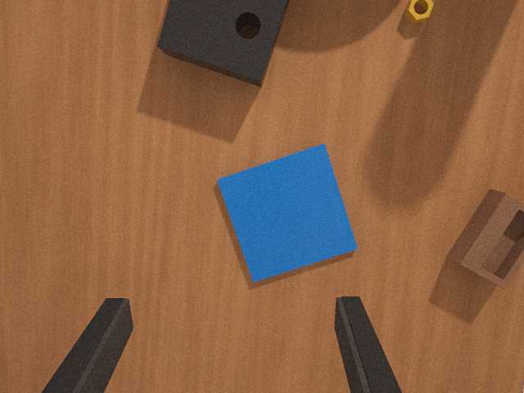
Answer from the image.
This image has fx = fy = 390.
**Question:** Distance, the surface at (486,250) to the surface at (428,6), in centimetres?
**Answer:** 18.6

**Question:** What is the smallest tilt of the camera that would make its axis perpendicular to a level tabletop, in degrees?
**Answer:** 8

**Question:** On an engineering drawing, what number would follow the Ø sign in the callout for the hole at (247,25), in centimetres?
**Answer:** 1.8

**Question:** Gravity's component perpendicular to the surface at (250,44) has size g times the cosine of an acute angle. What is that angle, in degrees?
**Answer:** 0

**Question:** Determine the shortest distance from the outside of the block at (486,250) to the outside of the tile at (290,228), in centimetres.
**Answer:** 7.3

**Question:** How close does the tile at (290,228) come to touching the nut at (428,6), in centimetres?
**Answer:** 11.0

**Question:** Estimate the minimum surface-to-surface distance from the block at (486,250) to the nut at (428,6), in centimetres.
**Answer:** 14.0

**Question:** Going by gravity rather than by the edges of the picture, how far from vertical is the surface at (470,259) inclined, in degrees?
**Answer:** 89

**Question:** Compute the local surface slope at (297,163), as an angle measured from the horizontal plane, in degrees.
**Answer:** 0

